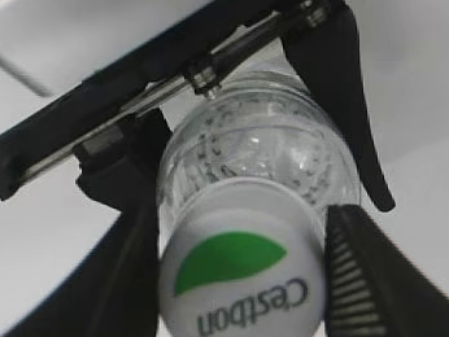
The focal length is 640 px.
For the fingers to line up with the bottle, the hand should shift 0.4 centimetres to the right.
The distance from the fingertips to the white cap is 1.6 centimetres.
